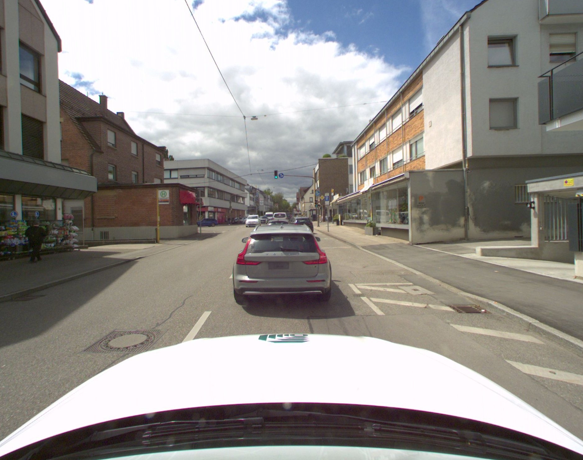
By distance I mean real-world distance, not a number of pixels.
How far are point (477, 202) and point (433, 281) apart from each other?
8930 mm

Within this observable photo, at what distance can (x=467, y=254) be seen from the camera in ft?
35.4

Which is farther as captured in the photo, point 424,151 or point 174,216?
point 174,216

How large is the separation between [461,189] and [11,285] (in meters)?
16.8

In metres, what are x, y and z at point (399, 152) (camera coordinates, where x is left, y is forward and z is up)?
(-8.05, 22.78, 5.73)

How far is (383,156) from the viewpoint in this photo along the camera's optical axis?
26533mm

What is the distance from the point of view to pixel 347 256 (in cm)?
1192

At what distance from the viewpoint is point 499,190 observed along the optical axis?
1431 cm

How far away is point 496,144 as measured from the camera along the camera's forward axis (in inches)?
539

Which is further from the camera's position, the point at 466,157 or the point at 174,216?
the point at 174,216

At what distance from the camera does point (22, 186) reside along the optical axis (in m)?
11.0

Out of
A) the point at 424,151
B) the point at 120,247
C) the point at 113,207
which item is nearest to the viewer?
the point at 120,247

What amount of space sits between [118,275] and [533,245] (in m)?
13.6

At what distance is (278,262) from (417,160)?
1728 cm

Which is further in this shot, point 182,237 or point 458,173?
point 182,237

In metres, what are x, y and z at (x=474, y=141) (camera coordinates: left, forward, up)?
(-8.13, 13.71, 3.93)

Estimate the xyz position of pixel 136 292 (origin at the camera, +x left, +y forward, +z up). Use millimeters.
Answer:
(3520, 6729, -1387)

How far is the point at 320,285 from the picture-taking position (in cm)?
518

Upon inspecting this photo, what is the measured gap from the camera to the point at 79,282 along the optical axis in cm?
822

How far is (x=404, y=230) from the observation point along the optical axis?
52.7 ft

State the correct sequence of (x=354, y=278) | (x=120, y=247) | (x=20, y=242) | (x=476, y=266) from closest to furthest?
(x=354, y=278)
(x=476, y=266)
(x=20, y=242)
(x=120, y=247)

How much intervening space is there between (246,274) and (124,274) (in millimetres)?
6295

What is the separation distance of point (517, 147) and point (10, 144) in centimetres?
2130
